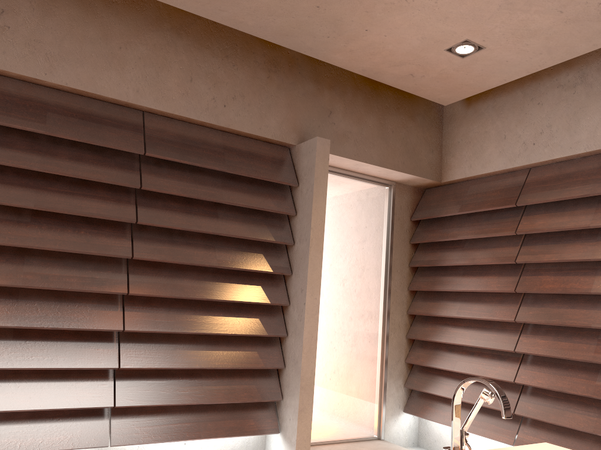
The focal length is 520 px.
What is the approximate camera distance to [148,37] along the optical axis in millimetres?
2972

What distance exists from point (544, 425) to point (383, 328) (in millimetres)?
1293

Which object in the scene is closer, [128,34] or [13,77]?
[13,77]

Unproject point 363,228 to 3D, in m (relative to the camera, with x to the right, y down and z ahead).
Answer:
(0.49, 0.03, 4.04)

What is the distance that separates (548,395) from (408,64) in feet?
7.23

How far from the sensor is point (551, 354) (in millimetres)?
3085

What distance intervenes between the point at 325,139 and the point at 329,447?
2111 mm

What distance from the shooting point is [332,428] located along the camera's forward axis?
3.72m

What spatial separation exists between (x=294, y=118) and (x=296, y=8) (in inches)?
32.9

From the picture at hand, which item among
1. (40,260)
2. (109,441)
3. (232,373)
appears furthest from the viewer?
(232,373)

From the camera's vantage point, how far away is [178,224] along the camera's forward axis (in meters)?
2.89

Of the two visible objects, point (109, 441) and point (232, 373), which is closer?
point (109, 441)

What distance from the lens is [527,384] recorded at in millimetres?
3185

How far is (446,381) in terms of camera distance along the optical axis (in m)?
3.78

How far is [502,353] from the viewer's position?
137 inches

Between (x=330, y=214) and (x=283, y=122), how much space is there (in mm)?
838

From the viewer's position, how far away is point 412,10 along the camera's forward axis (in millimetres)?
2679

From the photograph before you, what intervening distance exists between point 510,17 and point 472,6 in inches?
9.2

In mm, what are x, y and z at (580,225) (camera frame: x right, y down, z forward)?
(1637, 5, 3047)

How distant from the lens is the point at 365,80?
3.81m

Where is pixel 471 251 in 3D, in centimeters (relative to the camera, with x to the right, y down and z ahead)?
(123, 19, 375)

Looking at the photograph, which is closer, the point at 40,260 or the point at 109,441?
the point at 40,260

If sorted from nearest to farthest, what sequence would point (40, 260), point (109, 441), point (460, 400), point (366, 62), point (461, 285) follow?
point (460, 400) < point (40, 260) < point (109, 441) < point (366, 62) < point (461, 285)
